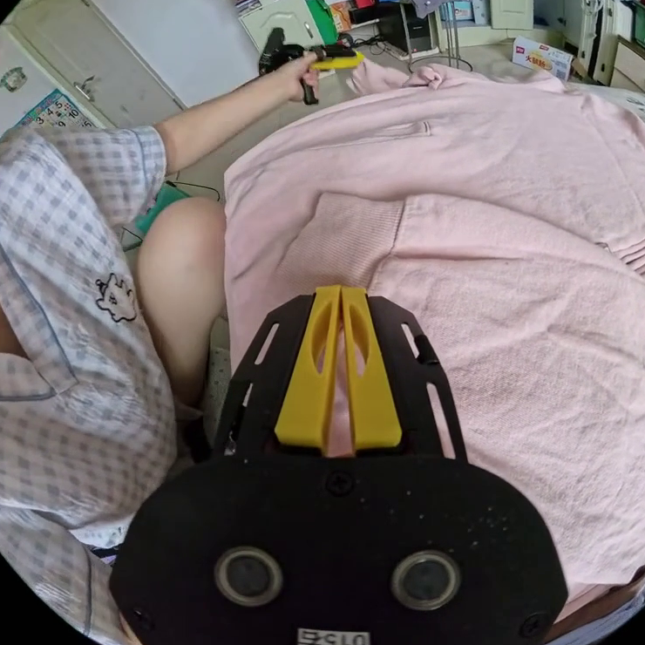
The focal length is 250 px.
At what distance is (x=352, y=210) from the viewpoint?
8.33 inches

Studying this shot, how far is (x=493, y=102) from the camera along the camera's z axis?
0.653 ft

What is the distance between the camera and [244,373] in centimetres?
8.0

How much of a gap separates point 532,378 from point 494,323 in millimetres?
51

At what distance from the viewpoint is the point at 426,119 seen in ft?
0.743

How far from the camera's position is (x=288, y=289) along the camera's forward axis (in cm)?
22.6

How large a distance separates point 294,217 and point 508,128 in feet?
0.965

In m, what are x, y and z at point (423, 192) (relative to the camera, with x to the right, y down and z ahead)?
(0.097, -0.126, 0.205)

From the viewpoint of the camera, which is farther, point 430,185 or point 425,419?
point 430,185

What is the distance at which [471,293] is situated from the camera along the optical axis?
0.544 ft

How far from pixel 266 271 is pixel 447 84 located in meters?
0.394

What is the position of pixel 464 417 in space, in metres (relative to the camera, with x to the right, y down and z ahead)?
(0.098, 0.070, 0.150)

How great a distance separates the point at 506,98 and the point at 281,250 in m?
0.395

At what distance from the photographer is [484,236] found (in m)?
0.165

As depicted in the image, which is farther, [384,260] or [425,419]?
[384,260]

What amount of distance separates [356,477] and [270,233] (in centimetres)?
25.4

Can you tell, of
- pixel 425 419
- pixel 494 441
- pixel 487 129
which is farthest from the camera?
pixel 487 129

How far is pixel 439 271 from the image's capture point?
178 mm

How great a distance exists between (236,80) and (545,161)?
2836 millimetres

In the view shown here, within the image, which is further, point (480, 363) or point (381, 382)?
point (480, 363)

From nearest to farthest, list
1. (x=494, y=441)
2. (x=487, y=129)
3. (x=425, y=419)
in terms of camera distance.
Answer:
(x=425, y=419), (x=494, y=441), (x=487, y=129)

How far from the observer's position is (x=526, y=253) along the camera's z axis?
150 millimetres

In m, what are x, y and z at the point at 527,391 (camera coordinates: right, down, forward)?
(0.145, 0.055, 0.136)
